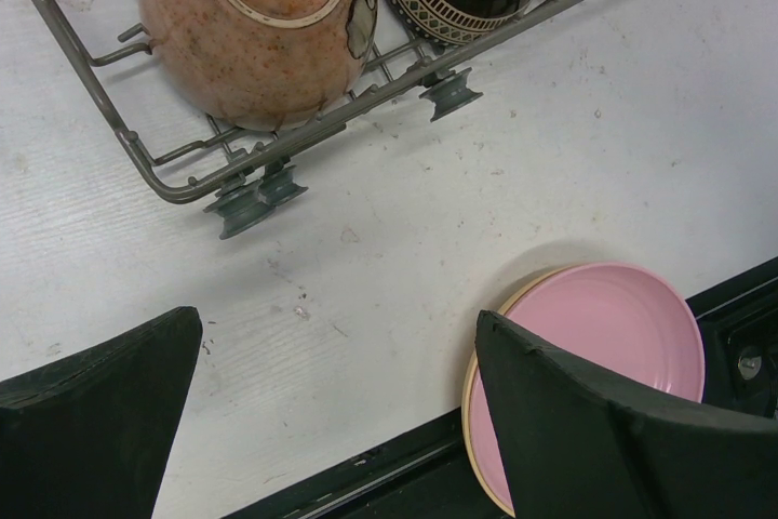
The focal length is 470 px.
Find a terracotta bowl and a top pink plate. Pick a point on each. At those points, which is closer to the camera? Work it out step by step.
Terracotta bowl: at (262, 58), depth: about 22.0 cm
Top pink plate: at (605, 308), depth: about 35.5 cm
Depths: 22.0 < 35.5
Closer: terracotta bowl
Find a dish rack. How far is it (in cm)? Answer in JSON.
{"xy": [249, 199], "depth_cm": 20.7}
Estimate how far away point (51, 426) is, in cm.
7.7
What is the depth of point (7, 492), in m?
0.07
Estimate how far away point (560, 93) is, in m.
0.35
